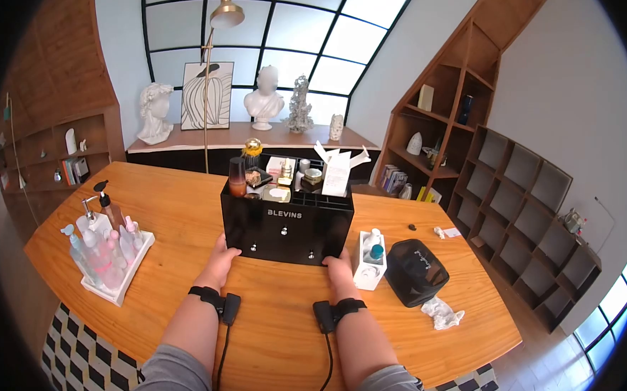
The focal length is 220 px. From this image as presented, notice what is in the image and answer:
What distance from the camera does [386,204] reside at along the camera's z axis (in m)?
0.881

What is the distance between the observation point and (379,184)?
2526 mm

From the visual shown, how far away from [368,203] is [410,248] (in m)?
0.354

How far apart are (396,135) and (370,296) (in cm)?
204.6

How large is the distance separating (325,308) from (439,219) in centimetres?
70.1

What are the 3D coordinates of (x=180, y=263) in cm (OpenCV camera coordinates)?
(-33.4, 17.4, 46.0)

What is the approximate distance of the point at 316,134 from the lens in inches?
91.20

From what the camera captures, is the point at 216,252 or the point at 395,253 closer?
the point at 216,252

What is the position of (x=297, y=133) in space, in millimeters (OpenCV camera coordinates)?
(-178, -681, 2349)

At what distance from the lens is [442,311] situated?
450 mm

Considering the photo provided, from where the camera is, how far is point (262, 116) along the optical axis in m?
2.190

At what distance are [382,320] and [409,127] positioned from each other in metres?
2.168

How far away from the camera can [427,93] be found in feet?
5.644

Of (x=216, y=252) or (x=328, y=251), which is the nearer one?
(x=216, y=252)

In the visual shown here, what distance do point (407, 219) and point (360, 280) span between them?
42.4cm

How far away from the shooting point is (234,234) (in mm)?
532

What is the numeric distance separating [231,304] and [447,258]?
0.673 m

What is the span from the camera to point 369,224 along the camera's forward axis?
759mm

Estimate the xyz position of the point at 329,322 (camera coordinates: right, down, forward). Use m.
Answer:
(0.029, 0.252, 0.381)

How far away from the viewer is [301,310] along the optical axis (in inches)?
16.96
